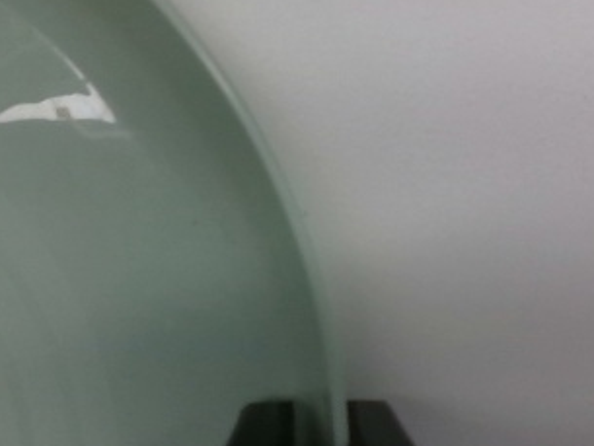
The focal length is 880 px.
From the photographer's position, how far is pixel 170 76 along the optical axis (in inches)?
4.63

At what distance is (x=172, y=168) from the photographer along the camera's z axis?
118 millimetres

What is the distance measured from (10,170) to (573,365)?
8.0 cm

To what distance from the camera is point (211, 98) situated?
11.7 cm

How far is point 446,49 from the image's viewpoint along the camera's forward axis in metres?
0.115

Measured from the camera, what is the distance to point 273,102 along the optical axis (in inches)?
4.61

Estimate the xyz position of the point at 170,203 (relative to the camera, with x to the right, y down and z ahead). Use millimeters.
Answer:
(-17, -3, 118)

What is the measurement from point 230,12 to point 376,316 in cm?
4.5

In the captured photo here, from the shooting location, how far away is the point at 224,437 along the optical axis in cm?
12.0

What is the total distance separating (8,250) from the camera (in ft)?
0.390

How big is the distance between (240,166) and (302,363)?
0.028m

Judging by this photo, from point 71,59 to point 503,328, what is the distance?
68mm

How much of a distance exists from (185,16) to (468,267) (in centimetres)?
5.0

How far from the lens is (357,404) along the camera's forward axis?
0.114 metres

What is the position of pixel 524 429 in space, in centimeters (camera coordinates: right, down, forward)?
(3.1, 2.8, 12.0)

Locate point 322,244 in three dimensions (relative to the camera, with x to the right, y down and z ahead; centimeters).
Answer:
(0.3, 0.3, 11.9)

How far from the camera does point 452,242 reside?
4.64 inches

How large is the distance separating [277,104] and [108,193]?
0.026 meters
